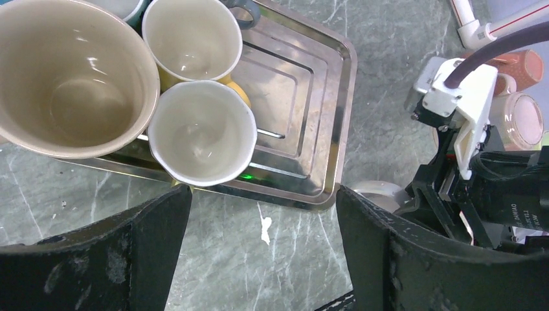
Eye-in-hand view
| depth margin the spot at (46, 103) over the spot at (467, 219) (inches) | 1.5 |
| the spot at (180, 90) depth estimate (inches) | 8.2 |
| the spot at (98, 115) camera distance (inches) | 10.8 |
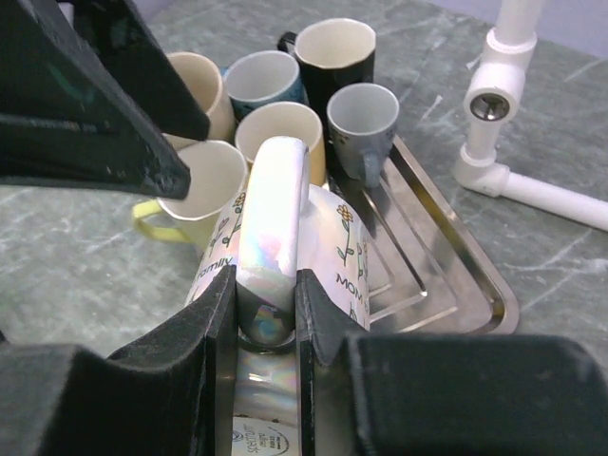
| depth margin the spot at (548, 180) over the spot at (257, 408) (inches) | 12.0 |
| the spot at (306, 163) depth estimate (inches) | 6.1 |
| the spot at (563, 369) camera distance (inches) | 1.3 |
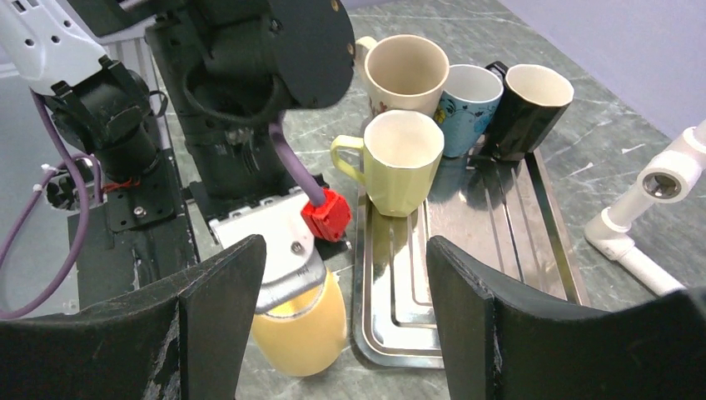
| depth margin the spot at (410, 93) over the spot at (280, 94) (inches) | 11.7 |
| the spot at (216, 114) depth estimate (inches) | 7.4 |
| the spot at (410, 346) camera distance (inches) | 14.4 |
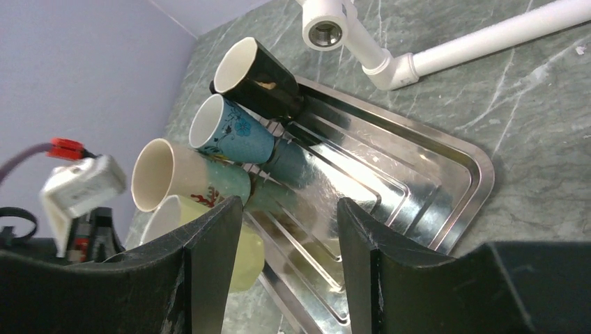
| depth margin the spot at (492, 233) over the spot at (160, 306) (inches) | 7.4 |
| the spot at (41, 54) depth estimate (inches) | 23.2 |
| the spot at (415, 171) camera distance (inches) | 12.3 |
